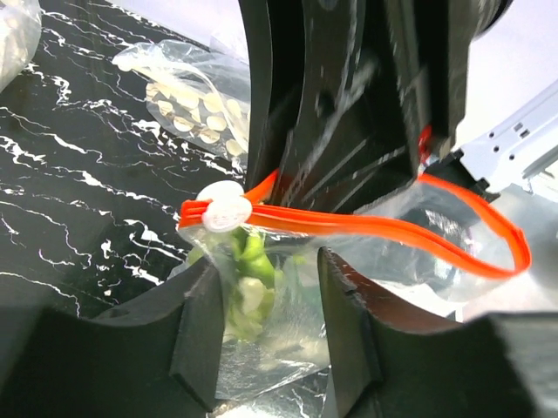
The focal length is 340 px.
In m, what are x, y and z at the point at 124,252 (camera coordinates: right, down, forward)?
(-0.178, 0.046, 0.387)

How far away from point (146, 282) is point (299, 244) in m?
0.29

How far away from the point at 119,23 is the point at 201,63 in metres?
0.32

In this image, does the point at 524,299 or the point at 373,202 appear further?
the point at 524,299

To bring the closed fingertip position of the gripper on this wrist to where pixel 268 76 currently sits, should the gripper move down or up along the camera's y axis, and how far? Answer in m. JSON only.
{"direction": "up", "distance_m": 0.070}

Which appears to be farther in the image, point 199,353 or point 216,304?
point 216,304

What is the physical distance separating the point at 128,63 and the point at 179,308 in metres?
0.42

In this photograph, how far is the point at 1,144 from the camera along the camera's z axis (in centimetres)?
41.9

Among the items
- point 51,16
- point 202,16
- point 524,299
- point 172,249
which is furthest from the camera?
point 202,16

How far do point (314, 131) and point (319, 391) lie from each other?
1.091 feet

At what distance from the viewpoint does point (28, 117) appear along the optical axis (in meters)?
0.45

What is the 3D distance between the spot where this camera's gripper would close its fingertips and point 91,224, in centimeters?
32.8

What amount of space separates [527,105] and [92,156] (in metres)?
0.53

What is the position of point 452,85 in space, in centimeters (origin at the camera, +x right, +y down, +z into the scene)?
(6.0, -4.4, 11.7)

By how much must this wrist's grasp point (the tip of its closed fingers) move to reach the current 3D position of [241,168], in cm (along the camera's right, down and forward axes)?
(-5.6, -8.5, 36.1)

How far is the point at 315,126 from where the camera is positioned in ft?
0.38

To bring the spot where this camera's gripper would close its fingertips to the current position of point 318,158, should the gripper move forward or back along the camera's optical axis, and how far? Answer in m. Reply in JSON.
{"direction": "back", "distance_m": 0.025}

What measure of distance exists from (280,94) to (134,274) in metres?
0.32

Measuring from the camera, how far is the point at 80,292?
0.35 meters

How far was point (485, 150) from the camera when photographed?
0.39 metres

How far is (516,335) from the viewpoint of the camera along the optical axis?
0.108 ft

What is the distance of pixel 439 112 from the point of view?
12.9 centimetres

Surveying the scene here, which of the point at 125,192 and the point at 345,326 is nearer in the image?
the point at 345,326

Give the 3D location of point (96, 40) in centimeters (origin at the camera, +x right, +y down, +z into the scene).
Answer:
(-31.8, -29.7, 58.1)

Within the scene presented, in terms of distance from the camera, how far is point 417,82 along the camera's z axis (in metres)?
0.11

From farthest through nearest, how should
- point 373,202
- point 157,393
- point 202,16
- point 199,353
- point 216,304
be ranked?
point 202,16 → point 373,202 → point 216,304 → point 199,353 → point 157,393

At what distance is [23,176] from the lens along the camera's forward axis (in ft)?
1.32
